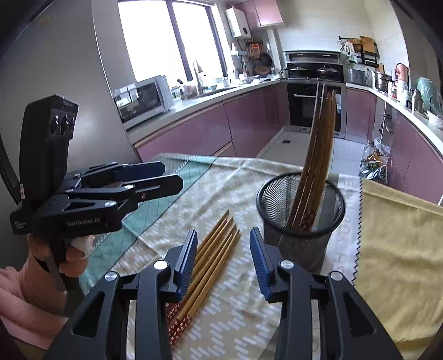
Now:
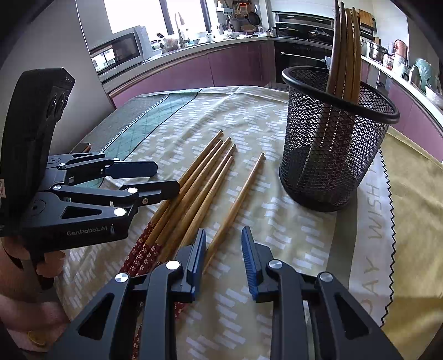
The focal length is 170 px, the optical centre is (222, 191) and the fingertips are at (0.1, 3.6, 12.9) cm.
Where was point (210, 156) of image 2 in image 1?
[217, 232]
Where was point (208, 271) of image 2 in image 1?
[205, 308]
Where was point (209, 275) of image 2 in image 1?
[208, 312]
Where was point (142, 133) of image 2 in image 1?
[166, 201]
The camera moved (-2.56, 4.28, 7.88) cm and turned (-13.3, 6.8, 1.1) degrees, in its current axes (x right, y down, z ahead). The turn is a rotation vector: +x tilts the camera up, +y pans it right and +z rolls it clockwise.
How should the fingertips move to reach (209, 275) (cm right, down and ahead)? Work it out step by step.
Match in image 1: (208, 312)
Lens distortion: significant, but it mostly cancels in the depth
Corrected for the turn = (208, 312) rotated by (13.3, -6.8, -1.1) degrees = (192, 262)
Parallax in x = 192 − 209 = -17 px
Pixels from centre = 192 − 222 = -30 px
Depth = (focal length × move right − pixels from centre × move ahead) ÷ parallax = (170 × (-2.56) − (-30) × 7.88) ÷ (-17) = (-435.2 − (-236.4)) ÷ (-17) = -198.8 ÷ (-17) = 11.7 cm
Right of the camera ≈ -1.0 cm
Down from the camera ≈ 6.3 cm
From the fingertips = (right, down, depth) − fingertips = (-1.0, 6.3, 11.7) − (0.1, 3.6, 12.9) = (-1.1, 2.7, -1.2) cm
Is that point where the fingertips would close? no
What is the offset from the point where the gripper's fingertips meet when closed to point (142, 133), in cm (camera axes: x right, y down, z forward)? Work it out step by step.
Match in image 1: (166, 201)
Lens distortion: too large to triangulate
Estimated depth ≈ 25.6 cm
Right of the camera ≈ -13.7 cm
Down from the camera ≈ -10.0 cm
From the fingertips = (right, down, depth) − fingertips = (-13.7, -10.0, 25.6) − (0.1, 3.6, 12.9) = (-13.8, -13.6, 12.7) cm
Is that point where the fingertips would close? no
